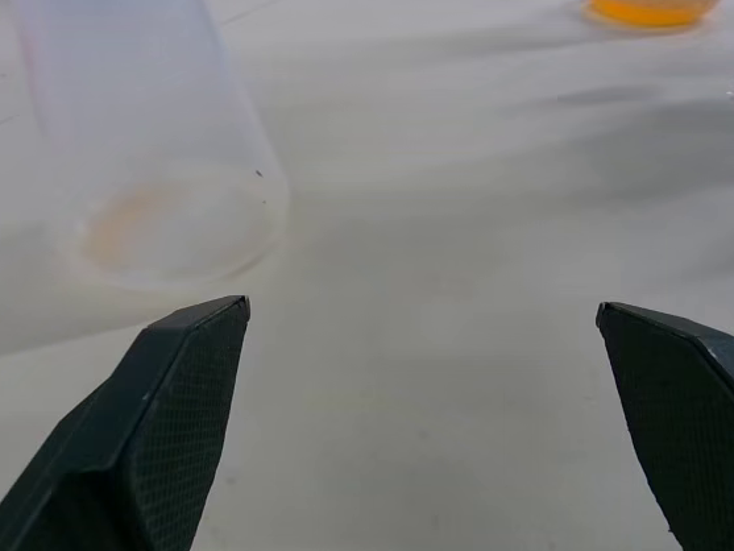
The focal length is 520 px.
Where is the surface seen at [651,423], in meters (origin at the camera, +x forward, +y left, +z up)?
(0.080, -0.045, -0.024)

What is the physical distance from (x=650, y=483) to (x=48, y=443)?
86 millimetres

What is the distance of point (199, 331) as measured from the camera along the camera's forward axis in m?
0.077

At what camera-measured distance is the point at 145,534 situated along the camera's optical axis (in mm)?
61

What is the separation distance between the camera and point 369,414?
13.4 cm

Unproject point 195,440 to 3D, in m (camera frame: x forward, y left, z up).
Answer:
(0.074, 0.024, -0.023)

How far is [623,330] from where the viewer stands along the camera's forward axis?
0.091m

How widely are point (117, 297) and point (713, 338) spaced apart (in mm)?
169

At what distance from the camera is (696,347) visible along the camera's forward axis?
70 millimetres

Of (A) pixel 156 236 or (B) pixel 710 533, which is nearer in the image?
(B) pixel 710 533

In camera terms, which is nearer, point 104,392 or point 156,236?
point 104,392

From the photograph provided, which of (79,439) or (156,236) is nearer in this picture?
(79,439)

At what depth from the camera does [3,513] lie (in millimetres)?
55

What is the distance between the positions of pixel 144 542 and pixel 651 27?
1.463 feet

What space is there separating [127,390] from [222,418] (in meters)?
0.023

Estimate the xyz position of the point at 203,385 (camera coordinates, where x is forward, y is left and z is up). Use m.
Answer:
(0.077, 0.024, -0.016)

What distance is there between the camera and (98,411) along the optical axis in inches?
2.49

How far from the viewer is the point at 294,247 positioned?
0.193 metres

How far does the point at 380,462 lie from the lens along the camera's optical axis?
12.4 centimetres

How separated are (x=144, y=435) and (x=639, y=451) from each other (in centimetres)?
7.5
